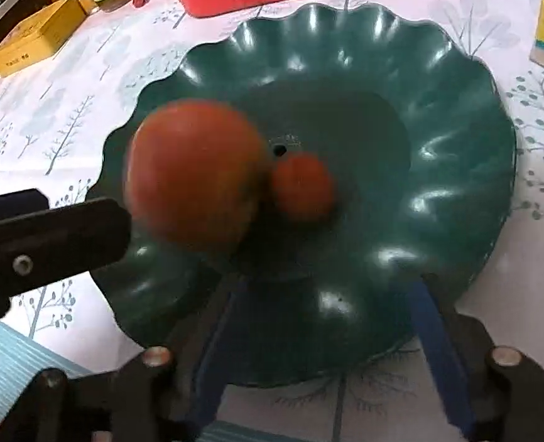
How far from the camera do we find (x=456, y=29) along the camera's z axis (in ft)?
0.760

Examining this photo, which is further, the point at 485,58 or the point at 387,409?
the point at 485,58

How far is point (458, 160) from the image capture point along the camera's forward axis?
6.55 inches

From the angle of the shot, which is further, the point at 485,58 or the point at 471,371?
the point at 485,58

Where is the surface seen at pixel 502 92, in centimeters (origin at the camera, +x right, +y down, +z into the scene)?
(13.8, -7.7, 19.3)

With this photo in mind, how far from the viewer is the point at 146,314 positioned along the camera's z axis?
172mm

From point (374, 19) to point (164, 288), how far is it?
0.688 ft

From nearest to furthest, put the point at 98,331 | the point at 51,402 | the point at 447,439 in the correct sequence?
the point at 51,402 → the point at 447,439 → the point at 98,331

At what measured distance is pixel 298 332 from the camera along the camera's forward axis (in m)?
0.154

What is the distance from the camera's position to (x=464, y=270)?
13.9 centimetres

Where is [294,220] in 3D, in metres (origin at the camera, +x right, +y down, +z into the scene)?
(0.011, 0.000, 0.188)

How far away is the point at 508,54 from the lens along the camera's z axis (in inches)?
8.09

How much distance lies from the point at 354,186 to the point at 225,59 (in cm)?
14.5

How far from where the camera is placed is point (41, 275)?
3.39 inches

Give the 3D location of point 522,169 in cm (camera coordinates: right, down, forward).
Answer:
(12.9, -2.4, 16.7)

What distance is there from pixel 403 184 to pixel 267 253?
75mm

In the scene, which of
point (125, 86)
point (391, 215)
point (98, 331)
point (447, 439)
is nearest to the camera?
point (447, 439)

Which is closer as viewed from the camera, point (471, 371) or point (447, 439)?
point (471, 371)

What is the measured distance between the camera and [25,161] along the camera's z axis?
0.332 meters

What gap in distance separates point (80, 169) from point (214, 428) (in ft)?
0.739

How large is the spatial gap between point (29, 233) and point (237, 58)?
0.217 m

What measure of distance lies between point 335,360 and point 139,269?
10.9 centimetres

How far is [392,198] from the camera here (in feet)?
0.590
